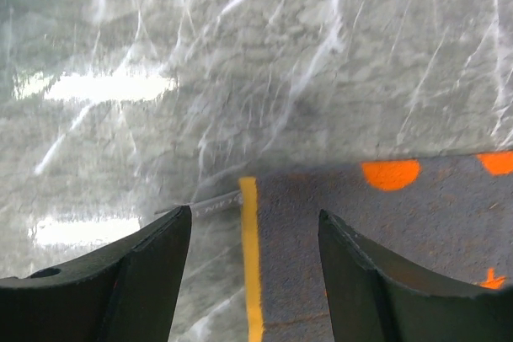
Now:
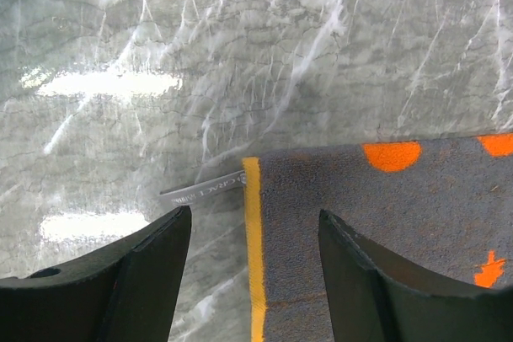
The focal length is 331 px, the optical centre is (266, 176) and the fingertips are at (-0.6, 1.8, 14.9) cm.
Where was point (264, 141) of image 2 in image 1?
[262, 160]
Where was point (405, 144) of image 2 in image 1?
[404, 162]
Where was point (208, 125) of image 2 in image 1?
[205, 144]
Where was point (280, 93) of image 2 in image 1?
[279, 111]
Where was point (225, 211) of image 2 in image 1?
[221, 231]
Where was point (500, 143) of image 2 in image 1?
[500, 161]
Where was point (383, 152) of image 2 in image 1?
[382, 171]
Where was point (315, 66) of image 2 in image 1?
[314, 84]
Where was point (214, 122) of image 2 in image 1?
[211, 141]
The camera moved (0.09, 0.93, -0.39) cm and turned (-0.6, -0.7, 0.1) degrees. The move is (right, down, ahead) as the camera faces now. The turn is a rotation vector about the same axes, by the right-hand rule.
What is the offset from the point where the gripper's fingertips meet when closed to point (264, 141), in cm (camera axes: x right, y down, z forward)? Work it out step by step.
Same point in image 1: (262, 160)
Lens distortion: small
Without the rotation = (262, 160) rotated by (0.6, 0.7, -0.1) degrees = (266, 157)
Disparity in y = 157 - 141 = 16 px
Pixels from centre = 157 - 176 = -19 px
Depth = (focal length * move down - pixels from centre * move ahead) / disparity = (331 * 0.93 - (-19) * (-0.39)) / 16 = (307.83 - 7.41) / 16 = 300.42 / 16 = 18.8 cm
Right of the camera = (x - centre x) * depth / focal length = (264 - 266) * 18.8 / 331 = -0.1 cm
Down from the camera = (y - centre y) * depth / focal length = (141 - 176) * 18.8 / 331 = -2.0 cm
From the fingertips = (right, down, depth) - fingertips = (-0.1, -2.0, 18.8) - (-0.6, 1.8, 14.9) = (0.5, -3.8, 3.9) cm
Is that point where the fingertips would close? no
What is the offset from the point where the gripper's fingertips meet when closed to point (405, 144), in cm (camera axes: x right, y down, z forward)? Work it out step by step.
Same point in image 1: (404, 162)
Lens distortion: small
Without the rotation = (404, 162) rotated by (0.6, 0.7, -0.1) degrees = (409, 158)
Disparity in y = 158 - 144 = 14 px
Pixels from centre = 158 - 176 = -18 px
Depth = (focal length * move down - pixels from centre * move ahead) / disparity = (331 * 0.93 - (-18) * (-0.39)) / 14 = (307.83 - 7.02) / 14 = 300.81 / 14 = 21.5 cm
Right of the camera = (x - centre x) * depth / focal length = (405 - 266) * 21.5 / 331 = 9.0 cm
Down from the camera = (y - centre y) * depth / focal length = (144 - 176) * 21.5 / 331 = -2.1 cm
From the fingertips = (right, down, depth) - fingertips = (9.0, -2.1, 21.5) - (-0.6, 1.8, 14.9) = (9.6, -3.9, 6.6) cm
Is that point where the fingertips would close? no
